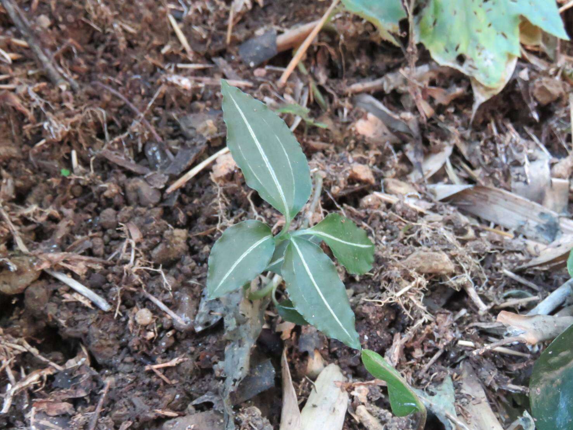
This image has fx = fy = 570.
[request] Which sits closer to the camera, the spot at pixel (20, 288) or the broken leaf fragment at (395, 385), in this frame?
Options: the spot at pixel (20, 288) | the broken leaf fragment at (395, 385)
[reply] the broken leaf fragment at (395, 385)
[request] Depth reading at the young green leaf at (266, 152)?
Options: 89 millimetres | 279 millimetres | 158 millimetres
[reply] 158 millimetres
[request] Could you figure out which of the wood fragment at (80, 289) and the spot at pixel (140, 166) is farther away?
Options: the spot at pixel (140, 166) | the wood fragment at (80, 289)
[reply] the spot at pixel (140, 166)
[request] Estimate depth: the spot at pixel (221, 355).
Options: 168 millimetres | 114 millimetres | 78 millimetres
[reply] 168 millimetres
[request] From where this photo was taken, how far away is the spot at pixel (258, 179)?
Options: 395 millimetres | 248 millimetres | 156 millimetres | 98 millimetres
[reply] 156 millimetres
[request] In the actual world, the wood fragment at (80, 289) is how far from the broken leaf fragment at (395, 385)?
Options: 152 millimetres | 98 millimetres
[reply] 98 millimetres
